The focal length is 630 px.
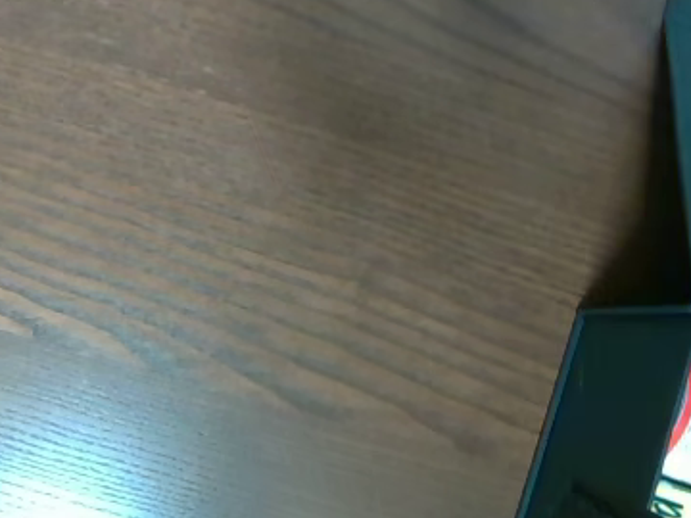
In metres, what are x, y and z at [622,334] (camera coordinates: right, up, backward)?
(0.126, -0.035, -0.306)

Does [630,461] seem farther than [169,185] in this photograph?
No

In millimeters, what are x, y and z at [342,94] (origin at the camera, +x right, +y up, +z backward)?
(-3, 84, -329)

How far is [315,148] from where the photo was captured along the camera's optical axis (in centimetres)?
32.4

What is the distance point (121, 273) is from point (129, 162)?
0.057 metres

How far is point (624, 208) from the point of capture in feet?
1.155

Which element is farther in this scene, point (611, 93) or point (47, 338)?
point (611, 93)

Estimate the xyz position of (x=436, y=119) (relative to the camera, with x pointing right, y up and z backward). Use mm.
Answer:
(46, 72, -337)

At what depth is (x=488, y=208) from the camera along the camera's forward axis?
33.8 centimetres

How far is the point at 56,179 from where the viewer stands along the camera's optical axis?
0.977ft

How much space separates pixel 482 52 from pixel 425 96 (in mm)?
39

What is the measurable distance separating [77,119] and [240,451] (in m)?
0.187

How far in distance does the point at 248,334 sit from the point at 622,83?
0.783 feet

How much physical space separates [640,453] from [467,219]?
13.3 centimetres

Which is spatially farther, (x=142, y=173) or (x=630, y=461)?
(x=142, y=173)

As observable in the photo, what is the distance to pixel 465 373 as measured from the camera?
1.078 ft

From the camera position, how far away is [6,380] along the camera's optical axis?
285mm

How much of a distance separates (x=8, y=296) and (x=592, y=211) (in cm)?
30.3

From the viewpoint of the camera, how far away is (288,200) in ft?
1.047

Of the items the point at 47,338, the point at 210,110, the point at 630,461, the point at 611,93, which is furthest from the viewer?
the point at 611,93

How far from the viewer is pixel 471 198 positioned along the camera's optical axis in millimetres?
337

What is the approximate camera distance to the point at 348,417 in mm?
316

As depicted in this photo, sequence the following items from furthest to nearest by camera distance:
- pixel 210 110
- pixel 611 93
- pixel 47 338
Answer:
pixel 611 93
pixel 210 110
pixel 47 338
